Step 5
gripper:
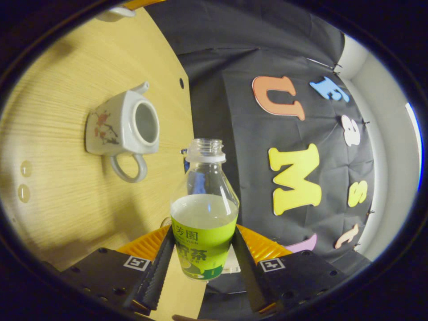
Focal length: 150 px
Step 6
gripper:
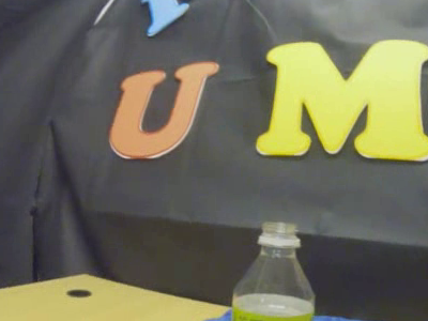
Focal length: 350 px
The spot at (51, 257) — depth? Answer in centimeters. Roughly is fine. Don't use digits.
One hundred two centimetres.

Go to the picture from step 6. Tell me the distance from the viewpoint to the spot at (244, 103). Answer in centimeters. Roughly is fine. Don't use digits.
Seventy-eight centimetres.

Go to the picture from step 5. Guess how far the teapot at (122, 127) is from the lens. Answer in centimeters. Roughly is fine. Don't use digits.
Eight centimetres.

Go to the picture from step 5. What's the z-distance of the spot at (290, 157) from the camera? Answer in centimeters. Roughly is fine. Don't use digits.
Sixty-three centimetres.

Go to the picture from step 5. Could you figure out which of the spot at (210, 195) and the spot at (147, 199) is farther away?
The spot at (147, 199).

